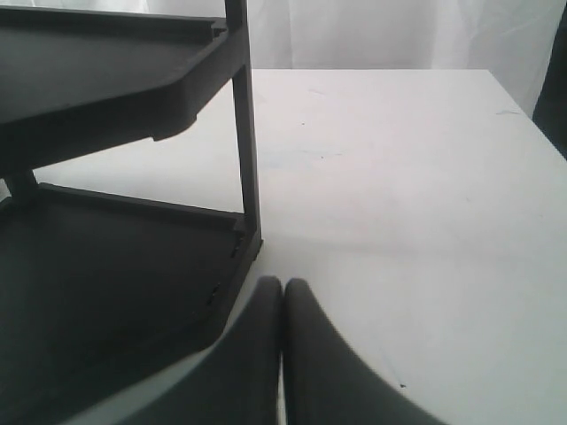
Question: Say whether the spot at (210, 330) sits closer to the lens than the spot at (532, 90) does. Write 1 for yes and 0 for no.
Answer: 1

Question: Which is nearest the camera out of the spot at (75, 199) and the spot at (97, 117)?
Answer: Measured from the camera, the closer of the spot at (75, 199) and the spot at (97, 117) is the spot at (97, 117).

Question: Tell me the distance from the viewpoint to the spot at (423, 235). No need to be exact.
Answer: The distance from the camera to the spot at (423, 235) is 368 mm.

